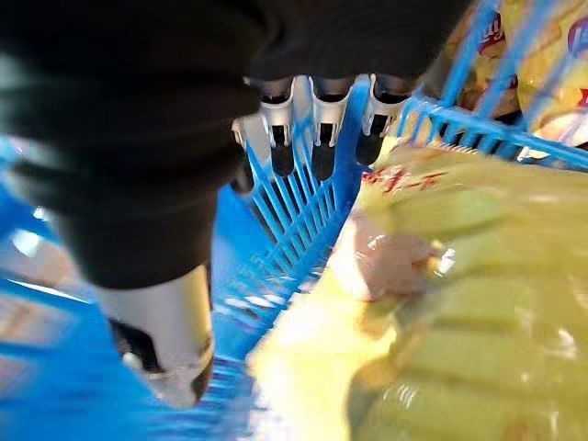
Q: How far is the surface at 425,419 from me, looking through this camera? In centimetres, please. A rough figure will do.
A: That's 12 cm.
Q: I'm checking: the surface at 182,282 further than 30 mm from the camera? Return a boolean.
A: True
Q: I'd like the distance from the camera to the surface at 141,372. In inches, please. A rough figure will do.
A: It's about 3 in away.
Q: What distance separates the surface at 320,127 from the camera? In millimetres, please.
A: I'd say 156 mm.
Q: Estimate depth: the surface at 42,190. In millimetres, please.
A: The camera is 48 mm from the surface at 42,190.
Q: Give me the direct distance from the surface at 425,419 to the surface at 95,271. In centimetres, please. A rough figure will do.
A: roughly 13 cm
